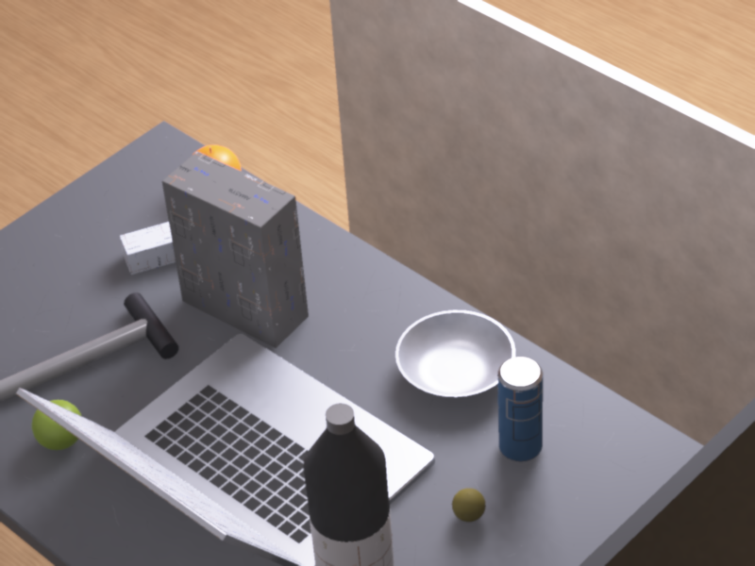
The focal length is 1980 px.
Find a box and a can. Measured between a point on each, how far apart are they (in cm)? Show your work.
Box: pixel (237, 248), depth: about 246.4 cm
Can: pixel (520, 408), depth: about 232.1 cm
Difference in the image plane: about 39.1 cm
Depth difference = 246.4 - 232.1 = 14.3 cm
Total distance = sqrt(difference in the image plane^2 + depth difference^2) = sqrt(39.1^2 + 14.3^2) = 41.6 cm
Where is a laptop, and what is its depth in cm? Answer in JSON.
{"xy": [239, 447], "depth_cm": 241.5}
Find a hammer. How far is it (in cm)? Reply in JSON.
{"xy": [98, 348], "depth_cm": 253.8}
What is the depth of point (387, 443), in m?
2.408
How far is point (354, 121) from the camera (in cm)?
321.8
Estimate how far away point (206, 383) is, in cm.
249.7
